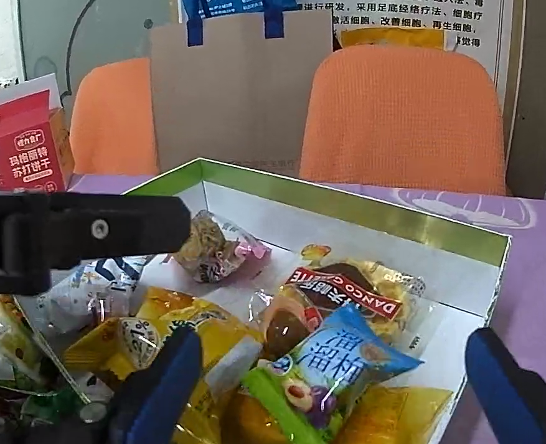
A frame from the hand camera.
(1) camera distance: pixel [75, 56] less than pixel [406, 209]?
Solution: No
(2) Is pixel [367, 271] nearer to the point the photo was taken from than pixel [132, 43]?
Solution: Yes
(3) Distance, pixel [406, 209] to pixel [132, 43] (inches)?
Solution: 46.9
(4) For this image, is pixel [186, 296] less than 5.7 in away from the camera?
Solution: No
